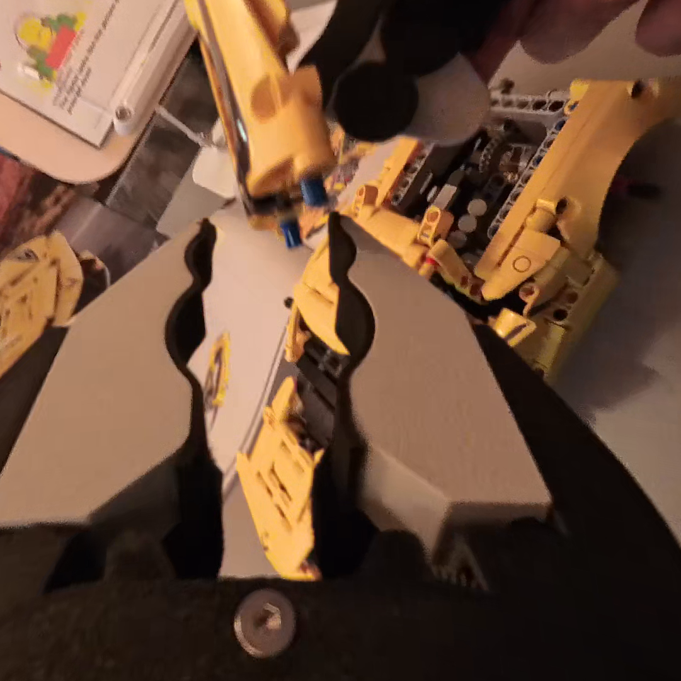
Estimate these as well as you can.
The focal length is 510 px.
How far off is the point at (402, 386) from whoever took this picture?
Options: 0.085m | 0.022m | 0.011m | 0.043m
0.085m
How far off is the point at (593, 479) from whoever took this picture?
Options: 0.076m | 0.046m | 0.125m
0.076m
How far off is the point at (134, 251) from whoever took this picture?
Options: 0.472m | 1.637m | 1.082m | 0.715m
0.472m
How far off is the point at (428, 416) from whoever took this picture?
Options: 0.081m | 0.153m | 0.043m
0.081m
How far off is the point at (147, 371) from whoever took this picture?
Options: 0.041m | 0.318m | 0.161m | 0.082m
0.082m
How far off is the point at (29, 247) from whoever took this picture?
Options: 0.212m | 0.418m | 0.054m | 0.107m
0.418m
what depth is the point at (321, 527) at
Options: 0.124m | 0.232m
0.232m
